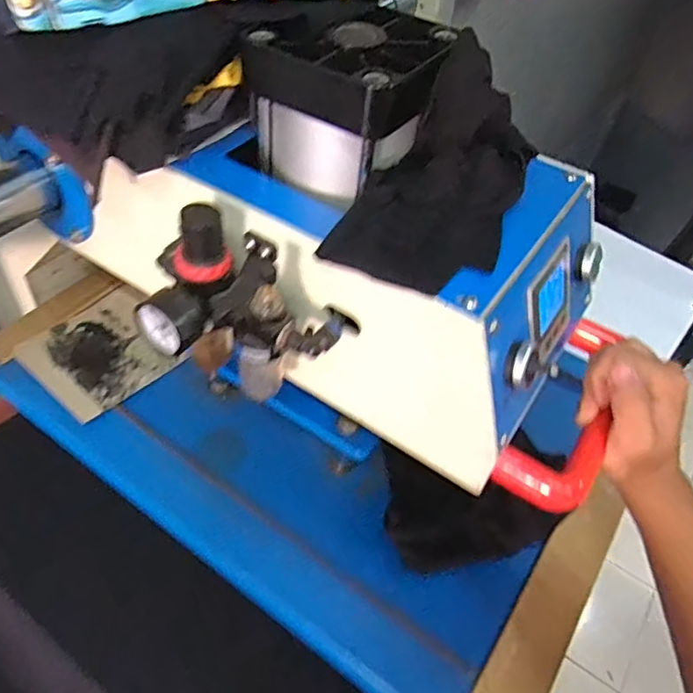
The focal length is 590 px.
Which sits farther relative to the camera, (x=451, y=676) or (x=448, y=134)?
(x=451, y=676)

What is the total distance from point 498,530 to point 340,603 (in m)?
0.151

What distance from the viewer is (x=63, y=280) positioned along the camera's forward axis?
2.343 feet

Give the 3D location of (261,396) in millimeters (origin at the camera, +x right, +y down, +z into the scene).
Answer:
(-64, 38, 440)

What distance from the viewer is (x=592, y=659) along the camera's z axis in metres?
1.512

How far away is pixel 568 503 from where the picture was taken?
395 mm

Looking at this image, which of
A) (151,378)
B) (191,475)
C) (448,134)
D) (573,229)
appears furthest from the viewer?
(151,378)

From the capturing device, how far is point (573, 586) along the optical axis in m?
0.512

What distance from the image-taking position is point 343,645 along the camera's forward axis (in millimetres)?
451

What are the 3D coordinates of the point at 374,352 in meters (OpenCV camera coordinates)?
(0.021, 0.005, 0.445)

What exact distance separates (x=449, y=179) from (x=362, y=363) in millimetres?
149

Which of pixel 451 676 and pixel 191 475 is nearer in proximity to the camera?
pixel 451 676

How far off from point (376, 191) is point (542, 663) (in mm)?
386

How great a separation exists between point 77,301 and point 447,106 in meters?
0.494

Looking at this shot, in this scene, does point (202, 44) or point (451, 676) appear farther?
point (451, 676)

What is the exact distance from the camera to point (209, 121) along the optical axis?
380mm

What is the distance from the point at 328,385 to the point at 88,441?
10.24 inches

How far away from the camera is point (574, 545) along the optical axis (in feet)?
1.738

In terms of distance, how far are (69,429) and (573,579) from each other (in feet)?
1.570

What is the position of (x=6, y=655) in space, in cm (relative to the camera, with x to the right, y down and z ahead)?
(-32.6, 29.7, 54.7)

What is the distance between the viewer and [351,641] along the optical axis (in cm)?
45.2

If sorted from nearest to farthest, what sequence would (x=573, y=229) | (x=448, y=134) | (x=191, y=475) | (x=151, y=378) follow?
1. (x=448, y=134)
2. (x=573, y=229)
3. (x=191, y=475)
4. (x=151, y=378)

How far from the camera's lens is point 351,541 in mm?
497
